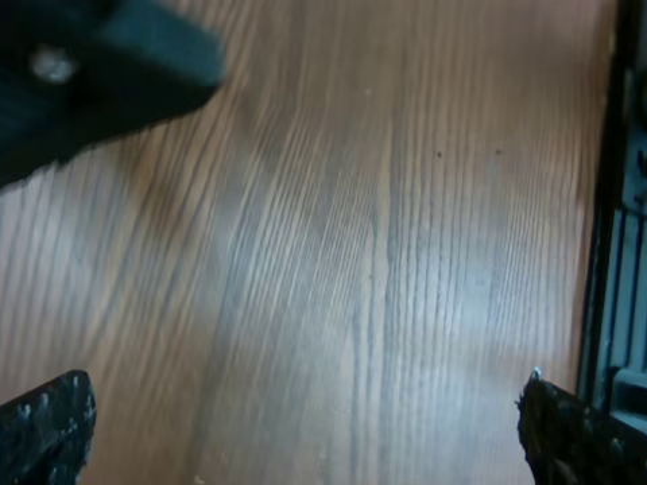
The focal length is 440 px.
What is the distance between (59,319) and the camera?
0.25 metres

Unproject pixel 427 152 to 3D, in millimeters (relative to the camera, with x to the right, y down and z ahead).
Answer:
(80, -69, 337)

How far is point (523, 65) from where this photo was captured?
374 millimetres

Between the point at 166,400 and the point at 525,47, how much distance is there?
39.2cm

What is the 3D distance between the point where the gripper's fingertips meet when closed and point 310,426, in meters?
0.22

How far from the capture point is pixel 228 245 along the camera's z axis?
0.28 meters

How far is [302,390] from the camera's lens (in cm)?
29.2

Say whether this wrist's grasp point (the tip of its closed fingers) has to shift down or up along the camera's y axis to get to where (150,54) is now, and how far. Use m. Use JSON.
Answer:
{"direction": "up", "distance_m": 0.065}

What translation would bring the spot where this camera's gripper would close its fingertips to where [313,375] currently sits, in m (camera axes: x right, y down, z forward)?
(-0.004, 0.055, 0.200)

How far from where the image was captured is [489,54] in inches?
14.31

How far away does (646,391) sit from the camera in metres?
0.34

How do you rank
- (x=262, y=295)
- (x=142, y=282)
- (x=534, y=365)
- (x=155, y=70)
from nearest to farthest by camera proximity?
(x=155, y=70) → (x=142, y=282) → (x=262, y=295) → (x=534, y=365)

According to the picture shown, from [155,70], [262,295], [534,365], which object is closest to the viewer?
[155,70]

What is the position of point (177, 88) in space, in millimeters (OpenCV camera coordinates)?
(-26, -27, 76)

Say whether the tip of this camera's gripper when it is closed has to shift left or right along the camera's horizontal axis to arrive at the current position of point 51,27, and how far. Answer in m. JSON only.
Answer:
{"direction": "left", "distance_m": 0.038}

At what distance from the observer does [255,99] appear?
0.30 meters

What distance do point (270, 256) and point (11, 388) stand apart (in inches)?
6.53

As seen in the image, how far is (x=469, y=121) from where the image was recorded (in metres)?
0.35

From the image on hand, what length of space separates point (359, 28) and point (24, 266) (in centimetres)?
27.6

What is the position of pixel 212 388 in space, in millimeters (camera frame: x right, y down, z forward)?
(-70, 92, 274)

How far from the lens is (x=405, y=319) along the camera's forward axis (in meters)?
0.32

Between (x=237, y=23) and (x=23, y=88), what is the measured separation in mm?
248

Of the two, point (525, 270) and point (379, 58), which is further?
point (525, 270)

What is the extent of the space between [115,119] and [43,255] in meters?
0.21

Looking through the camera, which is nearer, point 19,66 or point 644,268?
point 19,66

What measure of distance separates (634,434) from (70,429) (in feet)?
0.33
